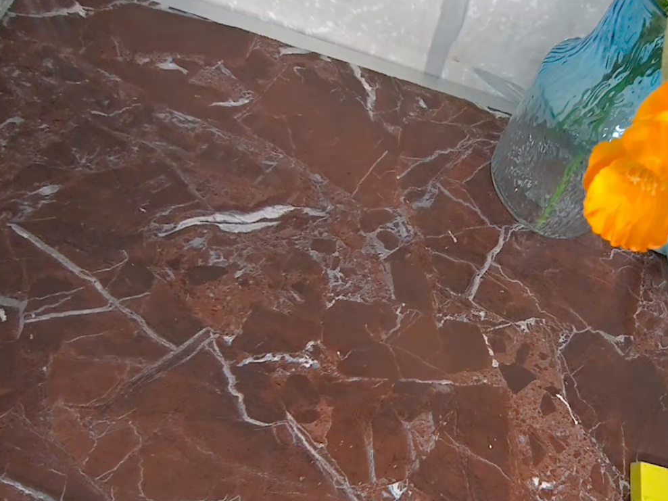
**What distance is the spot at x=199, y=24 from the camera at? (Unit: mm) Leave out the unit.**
477

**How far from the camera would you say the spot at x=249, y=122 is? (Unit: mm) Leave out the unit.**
432

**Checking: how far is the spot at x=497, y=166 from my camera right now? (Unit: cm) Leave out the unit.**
41.9

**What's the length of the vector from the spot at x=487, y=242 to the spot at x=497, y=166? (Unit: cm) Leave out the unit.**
7.3

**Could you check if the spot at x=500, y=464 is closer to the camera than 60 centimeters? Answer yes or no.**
Yes.

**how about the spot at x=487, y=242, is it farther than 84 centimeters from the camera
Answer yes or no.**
No.

